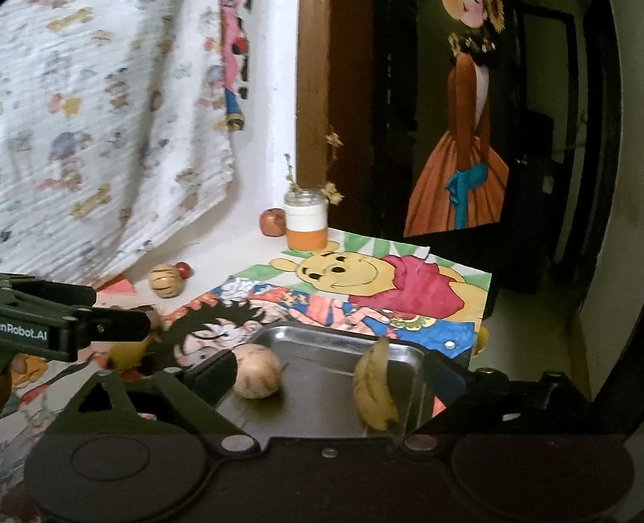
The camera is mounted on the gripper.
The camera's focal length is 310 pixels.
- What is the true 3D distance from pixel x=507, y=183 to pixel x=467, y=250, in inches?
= 14
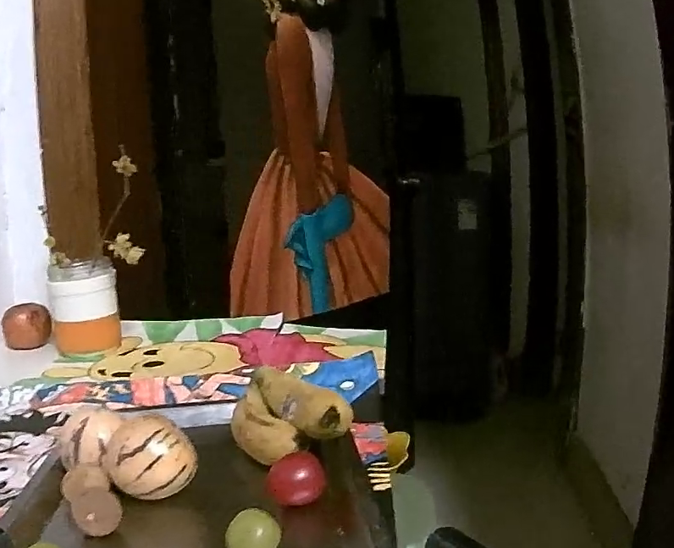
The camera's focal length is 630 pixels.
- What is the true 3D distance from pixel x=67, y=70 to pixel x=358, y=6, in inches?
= 37
